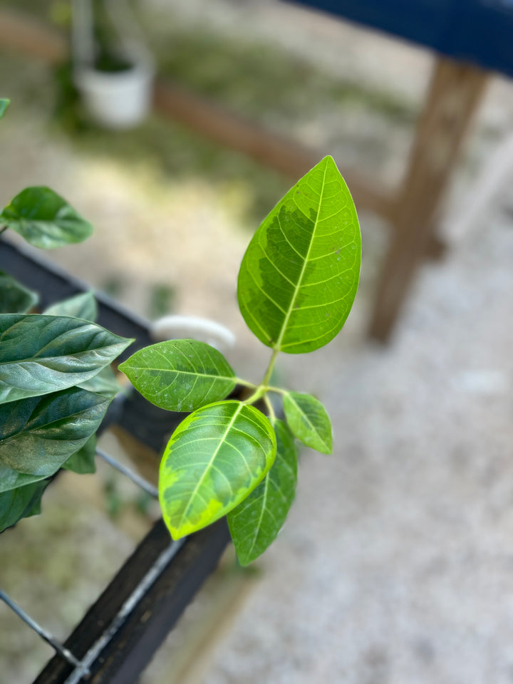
Question: How far back from the lens is the white plastic pot at pixel (117, 95), in meters? Reply in plain English.
Answer: Depth: 2.39 m.

Question: Measure the width of the white plastic pot at pixel (117, 95) from the image. (Unit: meters) Reply in plain English.
Answer: My estimate is 0.18 m.

